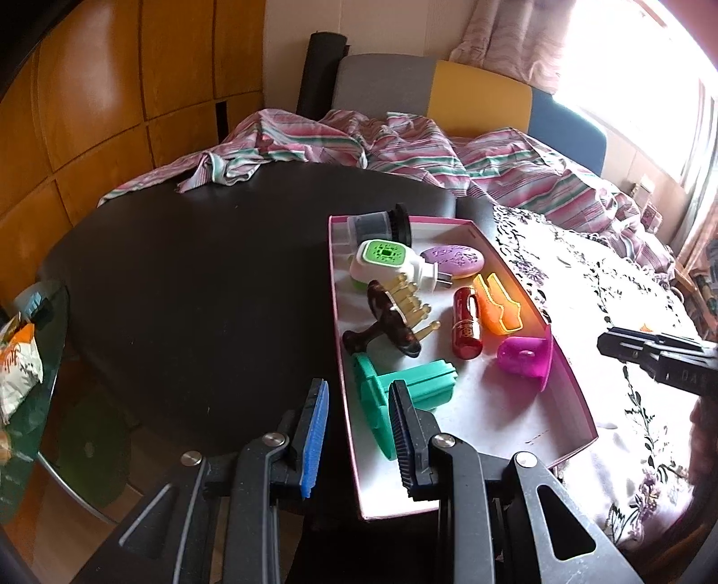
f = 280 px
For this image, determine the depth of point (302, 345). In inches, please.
About 9.0 inches
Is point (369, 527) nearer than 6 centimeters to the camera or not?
No
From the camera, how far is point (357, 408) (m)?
About 0.185 meters
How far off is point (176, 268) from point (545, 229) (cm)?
About 61.4 centimeters
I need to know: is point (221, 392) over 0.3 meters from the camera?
No
